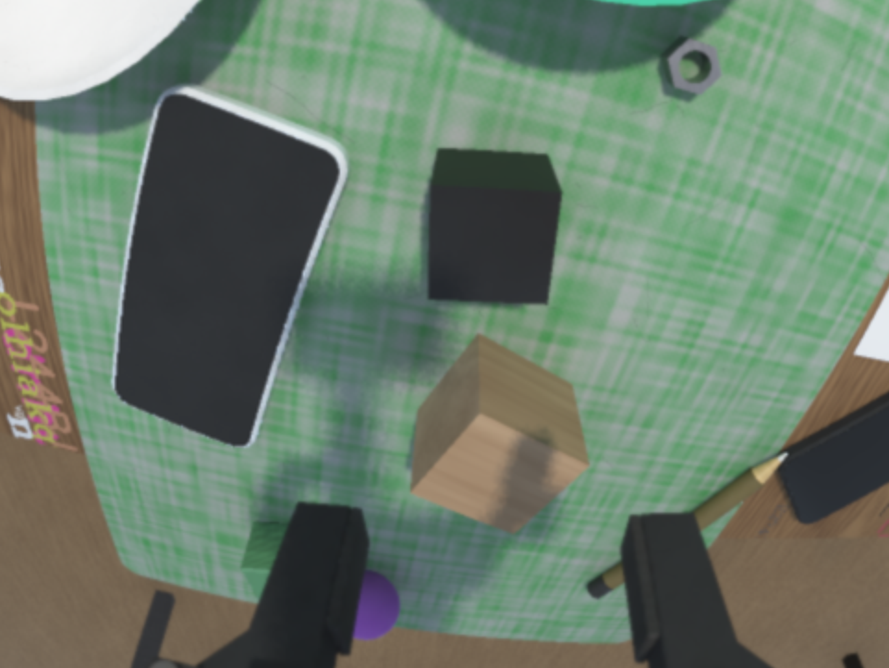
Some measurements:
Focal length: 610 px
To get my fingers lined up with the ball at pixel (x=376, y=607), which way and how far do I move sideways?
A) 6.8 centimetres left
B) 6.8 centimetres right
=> A
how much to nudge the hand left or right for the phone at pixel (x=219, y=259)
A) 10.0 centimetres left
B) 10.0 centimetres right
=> A
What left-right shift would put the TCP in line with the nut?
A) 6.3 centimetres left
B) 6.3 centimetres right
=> B
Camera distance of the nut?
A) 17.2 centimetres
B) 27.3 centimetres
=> A
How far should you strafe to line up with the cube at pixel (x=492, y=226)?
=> 0.3 centimetres left
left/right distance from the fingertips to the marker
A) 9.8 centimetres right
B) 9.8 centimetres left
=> A
